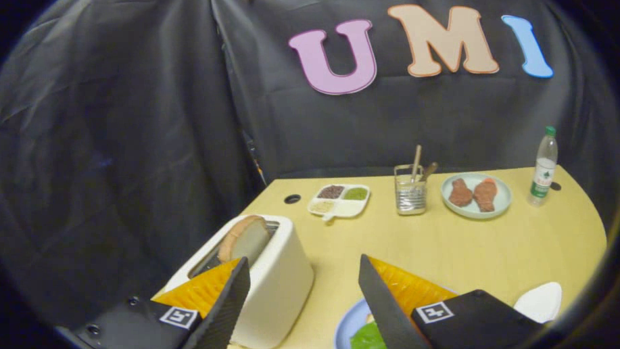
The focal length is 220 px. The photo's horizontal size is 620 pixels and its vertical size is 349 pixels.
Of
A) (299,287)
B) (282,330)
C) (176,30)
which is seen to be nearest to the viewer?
(282,330)

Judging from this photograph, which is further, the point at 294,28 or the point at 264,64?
the point at 264,64

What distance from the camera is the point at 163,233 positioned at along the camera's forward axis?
0.64 metres

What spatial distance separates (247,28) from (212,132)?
582 millimetres

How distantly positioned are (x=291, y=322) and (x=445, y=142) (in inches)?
31.92

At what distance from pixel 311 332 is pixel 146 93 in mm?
915

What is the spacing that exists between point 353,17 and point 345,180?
0.71 meters

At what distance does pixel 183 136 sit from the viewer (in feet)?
2.40

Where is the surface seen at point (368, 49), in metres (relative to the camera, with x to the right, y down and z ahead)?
(0.212, -0.519, 0.666)

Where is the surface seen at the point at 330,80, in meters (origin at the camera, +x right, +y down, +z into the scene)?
(0.081, -0.414, 0.782)

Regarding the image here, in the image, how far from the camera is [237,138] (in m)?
0.97

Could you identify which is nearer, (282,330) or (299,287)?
(282,330)

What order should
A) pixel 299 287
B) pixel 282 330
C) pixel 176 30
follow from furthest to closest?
pixel 176 30, pixel 299 287, pixel 282 330

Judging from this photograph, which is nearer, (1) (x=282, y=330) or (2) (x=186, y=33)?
(1) (x=282, y=330)

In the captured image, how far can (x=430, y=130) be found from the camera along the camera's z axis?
0.73 metres

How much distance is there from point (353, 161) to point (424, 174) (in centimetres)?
46.5

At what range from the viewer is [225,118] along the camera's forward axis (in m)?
0.90

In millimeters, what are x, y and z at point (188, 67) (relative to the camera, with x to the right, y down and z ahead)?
(-505, -513, 719)

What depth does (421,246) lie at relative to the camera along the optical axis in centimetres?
40.4

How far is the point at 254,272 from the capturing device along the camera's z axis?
0.23 m

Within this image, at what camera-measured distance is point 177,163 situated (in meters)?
0.72

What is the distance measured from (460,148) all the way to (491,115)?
206 mm

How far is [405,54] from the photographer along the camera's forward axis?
2.040 feet
